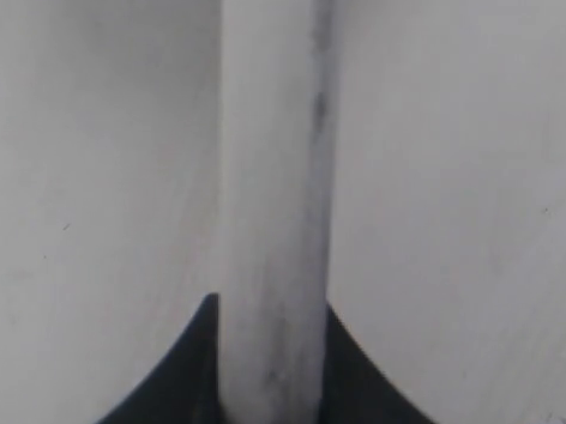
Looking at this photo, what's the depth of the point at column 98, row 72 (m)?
0.240 meters.
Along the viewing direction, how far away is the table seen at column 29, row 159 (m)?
0.248 meters.
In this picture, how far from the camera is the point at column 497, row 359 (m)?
0.250 meters.
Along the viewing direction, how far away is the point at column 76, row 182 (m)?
0.248 meters.
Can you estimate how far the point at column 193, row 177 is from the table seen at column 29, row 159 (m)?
0.071 meters.
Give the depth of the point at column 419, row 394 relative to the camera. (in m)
0.255 meters.
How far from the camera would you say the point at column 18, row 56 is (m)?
0.241 meters.
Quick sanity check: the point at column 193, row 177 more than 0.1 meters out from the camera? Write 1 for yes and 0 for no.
1
